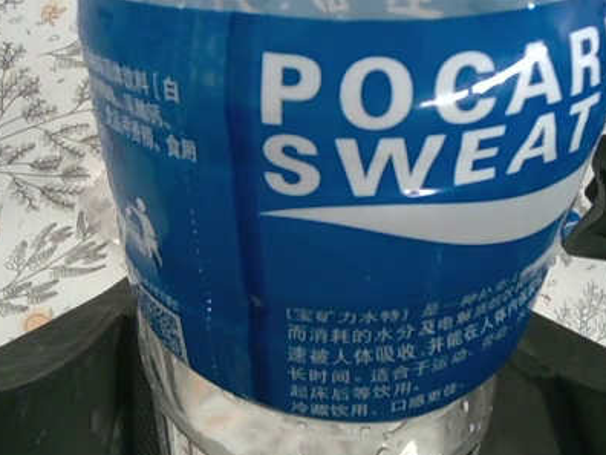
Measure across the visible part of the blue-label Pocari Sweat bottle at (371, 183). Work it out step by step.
Physical span: about 4.9 cm
Opposite edges: (112, 183), (579, 183)
Apparent span = 579 - 112 = 467 px
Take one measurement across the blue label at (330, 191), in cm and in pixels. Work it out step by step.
Physical span: about 4.9 cm
Opposite edges: (121, 215), (585, 163)
Apparent span = sqrt((585 - 121)^2 + (215 - 163)^2) = 467 px
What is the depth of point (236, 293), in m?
0.06
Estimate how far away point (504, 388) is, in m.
0.08
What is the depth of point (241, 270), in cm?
5.8
